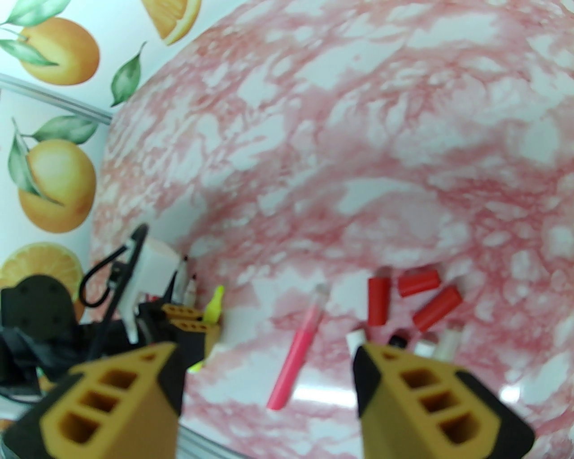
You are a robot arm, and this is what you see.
In the gripper's forward direction, the gap from the tips to the loose pen caps @ 378,300 measures 97 millimetres.
